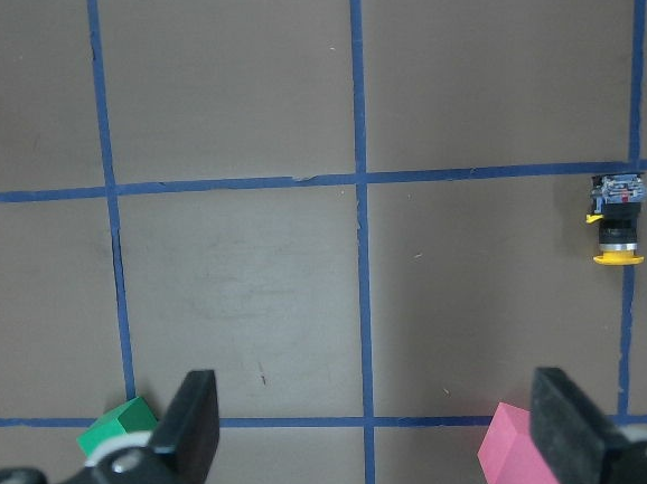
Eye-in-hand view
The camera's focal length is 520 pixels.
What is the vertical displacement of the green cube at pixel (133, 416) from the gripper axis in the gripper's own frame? 7.4 inches down
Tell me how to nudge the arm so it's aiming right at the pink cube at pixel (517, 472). 5.4 inches to the right and 8.1 inches down
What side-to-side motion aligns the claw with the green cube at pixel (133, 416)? 8.5 inches to the left
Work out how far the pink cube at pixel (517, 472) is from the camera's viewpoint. 17.6 inches
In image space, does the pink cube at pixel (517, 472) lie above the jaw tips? no
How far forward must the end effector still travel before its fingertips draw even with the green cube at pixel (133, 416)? 12.3 inches
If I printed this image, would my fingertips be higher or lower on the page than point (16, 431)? higher
